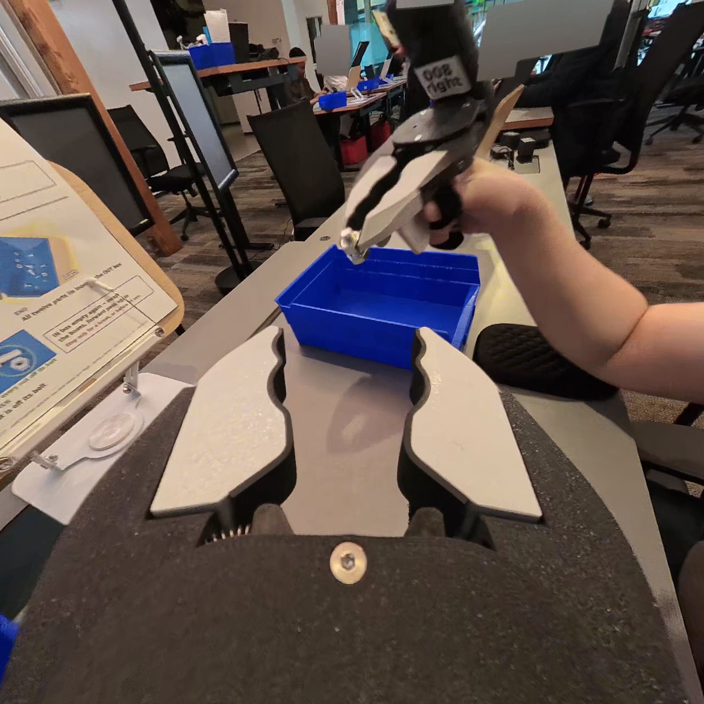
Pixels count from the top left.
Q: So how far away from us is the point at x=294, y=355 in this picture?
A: about 55 cm
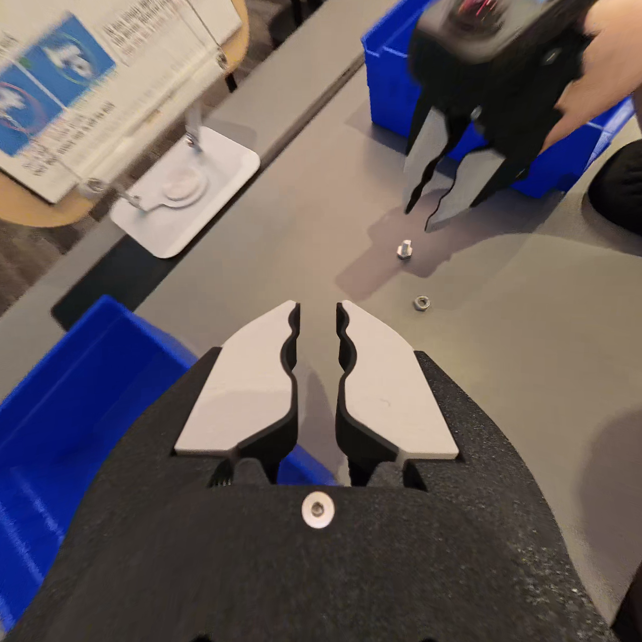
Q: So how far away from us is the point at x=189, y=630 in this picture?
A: about 4 cm
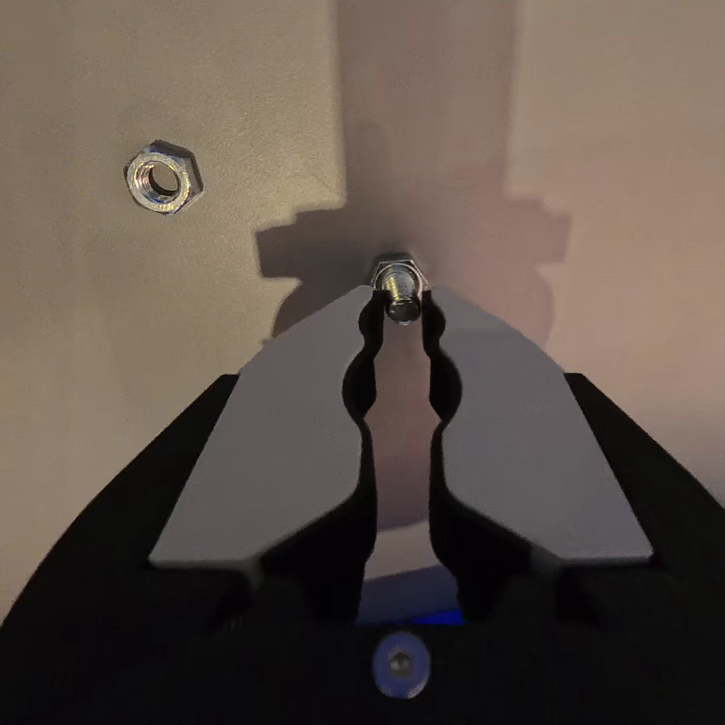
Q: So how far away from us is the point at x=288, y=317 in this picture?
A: about 16 cm
